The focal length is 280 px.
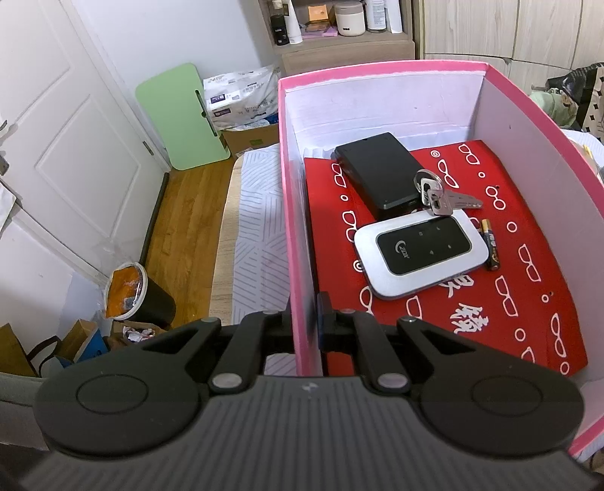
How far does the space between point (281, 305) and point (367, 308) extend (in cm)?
7.5

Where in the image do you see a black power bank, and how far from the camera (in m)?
(378, 170), 0.238 m

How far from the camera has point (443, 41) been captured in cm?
69.2

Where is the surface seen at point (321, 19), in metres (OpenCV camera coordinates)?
(0.050, -0.744, 0.786)

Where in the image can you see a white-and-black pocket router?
(419, 253)

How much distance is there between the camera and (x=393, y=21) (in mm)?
726

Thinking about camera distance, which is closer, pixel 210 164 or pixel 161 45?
pixel 161 45

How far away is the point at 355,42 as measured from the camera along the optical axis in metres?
0.755

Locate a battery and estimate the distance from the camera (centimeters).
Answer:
[491, 246], 18.8 centimeters

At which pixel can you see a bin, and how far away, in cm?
[132,295], 82.2 cm

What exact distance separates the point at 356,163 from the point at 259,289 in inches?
5.46

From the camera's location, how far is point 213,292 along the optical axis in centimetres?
25.2

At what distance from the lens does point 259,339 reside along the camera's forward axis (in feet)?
0.262

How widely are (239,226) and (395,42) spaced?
2.765 feet

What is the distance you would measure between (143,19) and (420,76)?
4.201 feet

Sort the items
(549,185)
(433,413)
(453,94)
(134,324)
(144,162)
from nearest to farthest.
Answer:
(433,413), (549,185), (453,94), (134,324), (144,162)

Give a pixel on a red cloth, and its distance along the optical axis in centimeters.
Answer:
(510, 264), 17.9 centimeters

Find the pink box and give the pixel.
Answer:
(293, 212)

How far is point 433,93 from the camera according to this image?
233 millimetres

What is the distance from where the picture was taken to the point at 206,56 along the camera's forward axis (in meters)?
1.051

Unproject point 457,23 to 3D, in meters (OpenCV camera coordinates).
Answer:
(0.477, -0.669, 0.623)

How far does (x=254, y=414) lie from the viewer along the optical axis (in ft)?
0.162

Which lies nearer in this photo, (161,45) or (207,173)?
(161,45)
